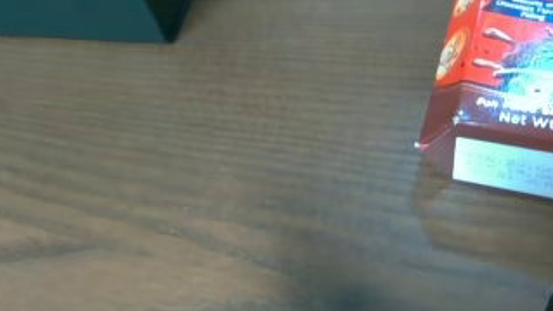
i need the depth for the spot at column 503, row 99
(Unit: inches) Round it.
7
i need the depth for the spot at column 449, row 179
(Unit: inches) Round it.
8
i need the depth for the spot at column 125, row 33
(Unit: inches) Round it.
11
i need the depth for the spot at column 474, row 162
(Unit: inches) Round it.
8
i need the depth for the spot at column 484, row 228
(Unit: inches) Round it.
8
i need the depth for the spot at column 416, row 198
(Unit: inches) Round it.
8
